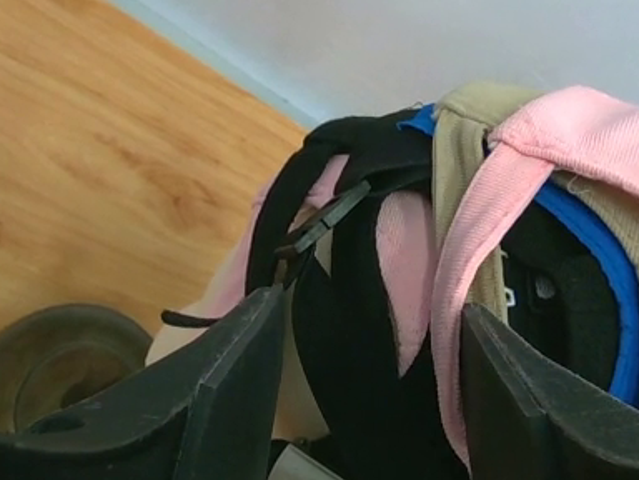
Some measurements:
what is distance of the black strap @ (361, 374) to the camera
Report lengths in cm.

I'd estimate 15.9 cm.

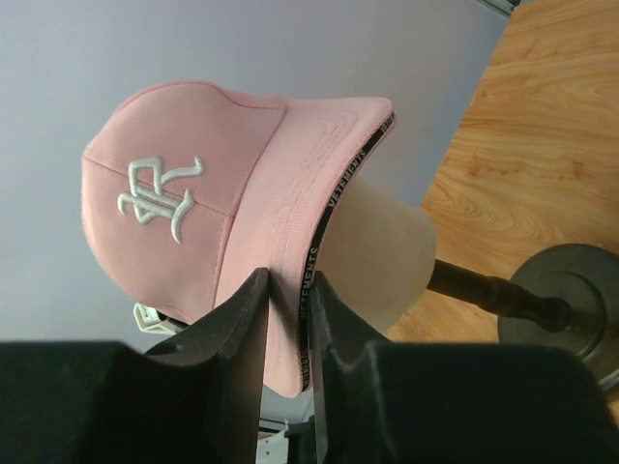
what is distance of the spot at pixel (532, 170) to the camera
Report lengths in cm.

I'd estimate 48.7 cm.

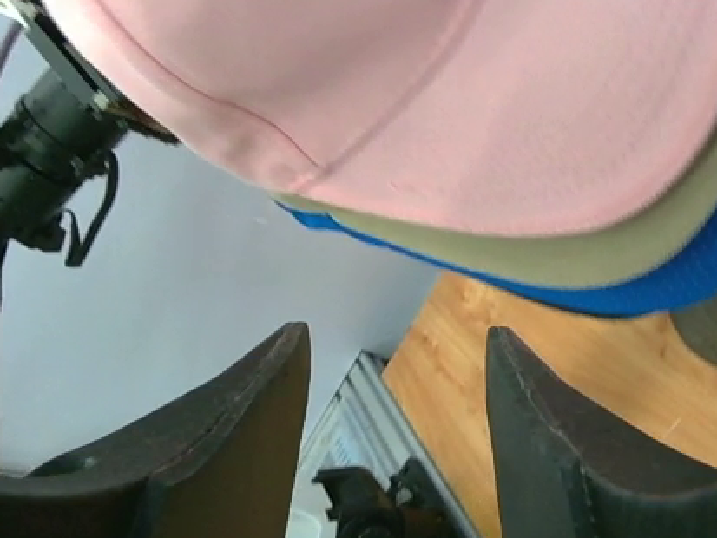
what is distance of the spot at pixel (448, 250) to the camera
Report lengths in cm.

I'd estimate 24.6 cm.

